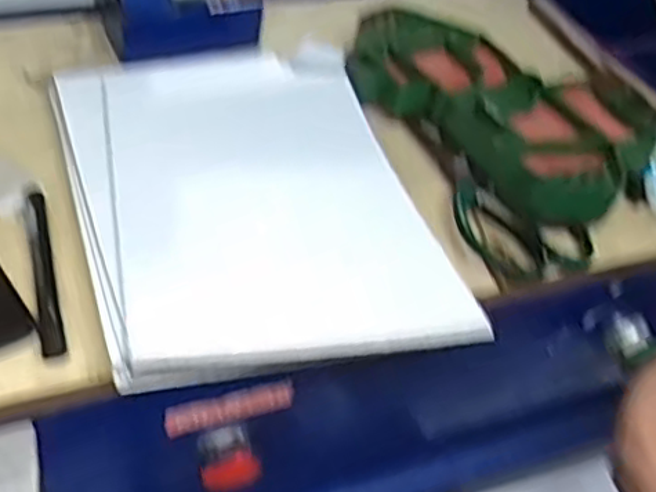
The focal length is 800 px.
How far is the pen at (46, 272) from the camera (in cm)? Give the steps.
Opposite edges: (30, 190), (55, 358)
Physical size across the line of sight ≈ 10.7 cm
Apparent size = √((55 − 30)² + (358 − 190)²) = 170 px
Depth = focal length × physical size / apparent size = 800 × 10.7 / 170 = 50.4 cm
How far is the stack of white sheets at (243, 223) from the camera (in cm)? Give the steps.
Opposite edges: (112, 372), (487, 316)
Physical size across the line of sight ≈ 26.4 cm
Apparent size = √((487 − 112)² + (372 − 316)²) = 379 px
Depth = focal length × physical size / apparent size = 800 × 26.4 / 379 = 55.7 cm
